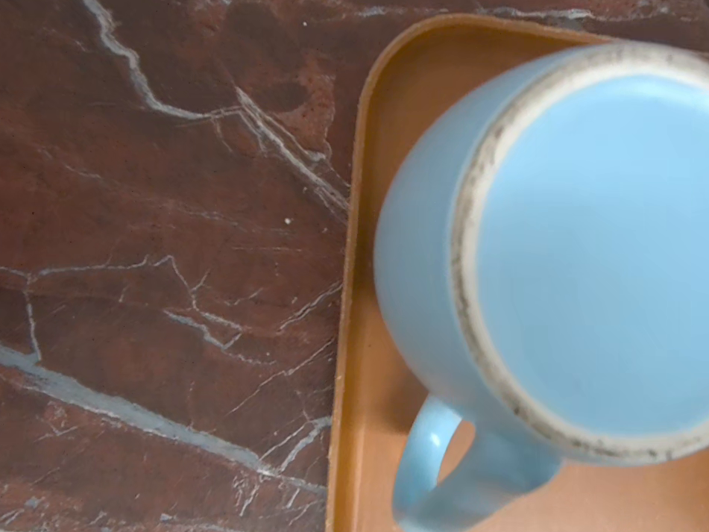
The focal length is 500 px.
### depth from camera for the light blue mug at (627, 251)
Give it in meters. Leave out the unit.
0.068

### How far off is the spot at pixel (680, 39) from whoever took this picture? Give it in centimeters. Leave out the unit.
16.9

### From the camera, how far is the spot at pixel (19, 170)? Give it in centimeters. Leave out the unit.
18.3

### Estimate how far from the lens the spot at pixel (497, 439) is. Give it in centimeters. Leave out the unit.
7.8

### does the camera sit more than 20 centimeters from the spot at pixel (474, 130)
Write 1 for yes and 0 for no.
0

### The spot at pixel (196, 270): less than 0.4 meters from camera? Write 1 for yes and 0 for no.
1

